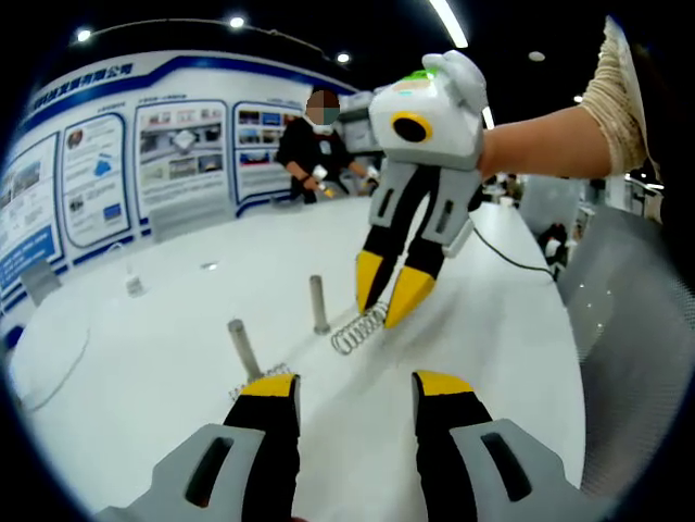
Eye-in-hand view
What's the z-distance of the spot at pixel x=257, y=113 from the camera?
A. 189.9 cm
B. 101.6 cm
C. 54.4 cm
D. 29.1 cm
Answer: A
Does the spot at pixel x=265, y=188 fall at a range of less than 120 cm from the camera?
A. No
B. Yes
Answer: A
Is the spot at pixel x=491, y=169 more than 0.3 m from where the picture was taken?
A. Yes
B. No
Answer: B
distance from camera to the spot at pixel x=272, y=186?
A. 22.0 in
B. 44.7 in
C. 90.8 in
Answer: C
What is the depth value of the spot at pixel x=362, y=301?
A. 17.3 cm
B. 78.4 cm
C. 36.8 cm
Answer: A
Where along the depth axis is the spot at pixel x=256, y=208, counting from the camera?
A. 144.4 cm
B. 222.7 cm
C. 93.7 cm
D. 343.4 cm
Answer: B
